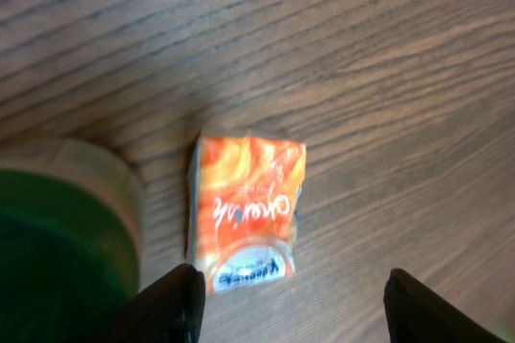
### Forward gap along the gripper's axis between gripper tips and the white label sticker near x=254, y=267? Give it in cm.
About 4.1cm, forward only.

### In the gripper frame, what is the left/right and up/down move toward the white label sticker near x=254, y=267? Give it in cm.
Move 1.7cm left and 3.2cm down.

